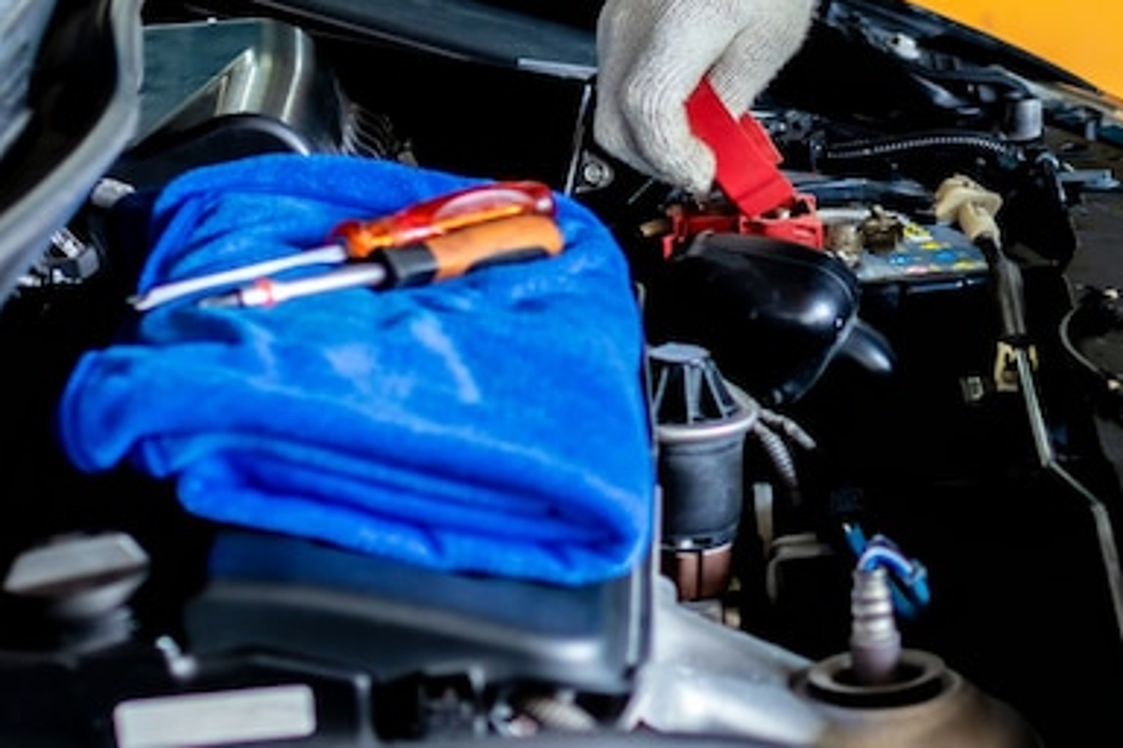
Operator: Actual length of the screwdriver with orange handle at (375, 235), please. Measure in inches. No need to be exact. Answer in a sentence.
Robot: From one end to the other, the screwdriver with orange handle at (375, 235) is roughly 7 in.
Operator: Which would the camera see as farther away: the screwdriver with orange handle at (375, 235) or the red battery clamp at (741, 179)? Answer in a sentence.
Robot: Between the screwdriver with orange handle at (375, 235) and the red battery clamp at (741, 179), the greater distance from the camera belongs to the red battery clamp.
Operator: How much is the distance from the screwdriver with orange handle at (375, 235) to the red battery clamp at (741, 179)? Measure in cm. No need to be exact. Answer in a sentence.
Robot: A string stretched from the screwdriver with orange handle at (375, 235) to the red battery clamp at (741, 179) would measure 43 cm.
